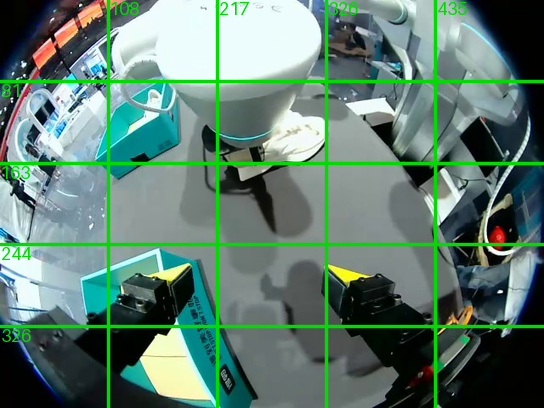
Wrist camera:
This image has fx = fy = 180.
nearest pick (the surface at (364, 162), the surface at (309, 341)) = the surface at (309, 341)
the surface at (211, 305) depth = 32.8cm
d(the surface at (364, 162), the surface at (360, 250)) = 24.1cm
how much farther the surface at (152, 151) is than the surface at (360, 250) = 15.6cm
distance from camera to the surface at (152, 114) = 49.4cm
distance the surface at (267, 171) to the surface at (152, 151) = 40.3cm
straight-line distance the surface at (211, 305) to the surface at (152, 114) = 63.4cm
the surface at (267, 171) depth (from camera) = 45.1cm
